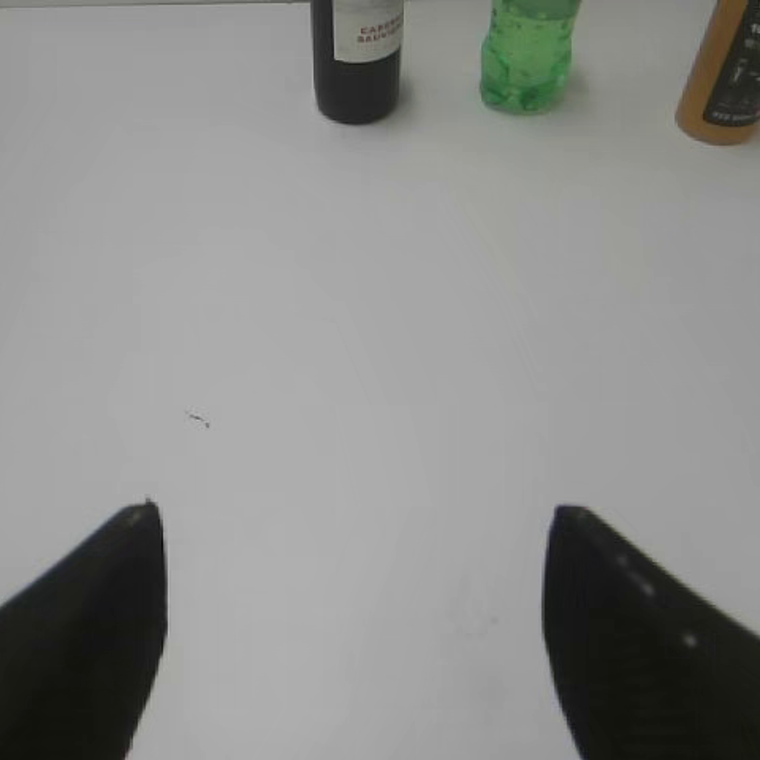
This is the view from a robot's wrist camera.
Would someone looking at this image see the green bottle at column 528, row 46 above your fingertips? yes
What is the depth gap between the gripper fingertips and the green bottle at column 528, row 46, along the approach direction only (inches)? 16.8 in
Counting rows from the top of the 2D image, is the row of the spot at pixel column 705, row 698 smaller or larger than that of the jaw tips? larger
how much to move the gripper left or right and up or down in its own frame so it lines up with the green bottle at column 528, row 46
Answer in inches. 4.5 in to the right and 3.3 in up
